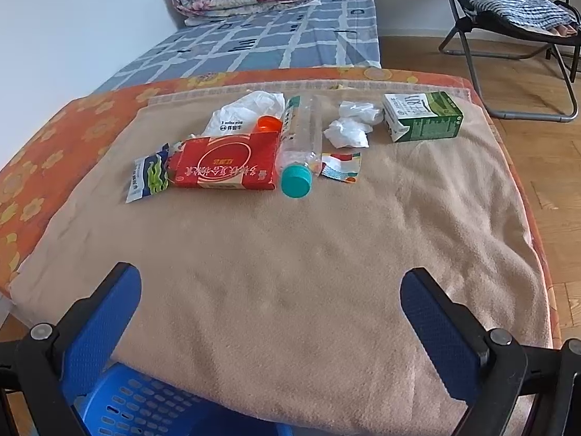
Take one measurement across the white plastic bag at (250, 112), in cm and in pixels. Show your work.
Physical span ≈ 14.2 cm
Opposite edges: (202, 135), (284, 96)
Span in the image = √((284 − 202)² + (135 − 96)²) = 91 px
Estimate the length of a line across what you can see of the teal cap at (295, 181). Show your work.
Physical span ≈ 3.5 cm
Opposite edges: (294, 197), (298, 164)
Span in the image = √((298 − 294)² + (197 − 164)²) = 33 px
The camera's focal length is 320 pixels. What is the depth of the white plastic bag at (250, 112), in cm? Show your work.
Distance = focal length × physical span ÷ span in the image = 320 × 14.2 ÷ 91 = 49.9 cm
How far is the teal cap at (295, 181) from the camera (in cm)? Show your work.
Distance = focal length × physical span ÷ span in the image = 320 × 3.5 ÷ 33 = 33.9 cm
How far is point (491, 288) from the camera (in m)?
0.238
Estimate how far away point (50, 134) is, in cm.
77.8
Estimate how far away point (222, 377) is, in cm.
23.6
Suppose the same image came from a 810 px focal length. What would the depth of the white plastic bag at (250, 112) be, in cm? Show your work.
Distance = focal length × physical span ÷ span in the image = 810 × 14.2 ÷ 91 = 126.4 cm
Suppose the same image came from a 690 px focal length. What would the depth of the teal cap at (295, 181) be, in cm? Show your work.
Distance = focal length × physical span ÷ span in the image = 690 × 3.5 ÷ 33 = 73.2 cm
